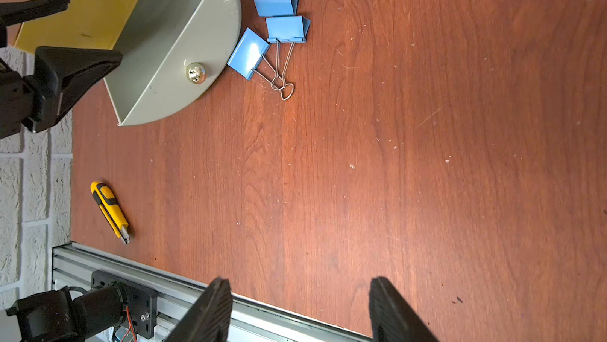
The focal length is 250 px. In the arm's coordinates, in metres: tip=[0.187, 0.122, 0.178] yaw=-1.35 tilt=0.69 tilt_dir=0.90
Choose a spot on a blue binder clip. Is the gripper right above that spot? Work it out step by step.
Blue binder clip: at (279, 2)
Where the gripper would land: (384, 215)
Offset right in the picture ≈ -0.113 m
Offset up in the picture ≈ 0.219 m
Picture right, in the arm's axes = (cos(yaw), sin(yaw)) = (cos(-1.35), sin(-1.35)) = (0.219, -0.976)
Picture up, in the arm's axes = (-sin(yaw), cos(yaw)) = (0.976, 0.219)
Move = offset right · picture right + offset up · picture up = -0.113 · (0.219, -0.976) + 0.219 · (0.976, 0.219) = (0.189, 0.158) m
Goal = tip + move = (0.187, 0.122) + (0.189, 0.158) = (0.376, 0.280) m
Length of the move = √(0.189² + 0.158²) = 0.246 m
Lined up (within 0.02 m)? 0.246 ≥ 0.02, so no
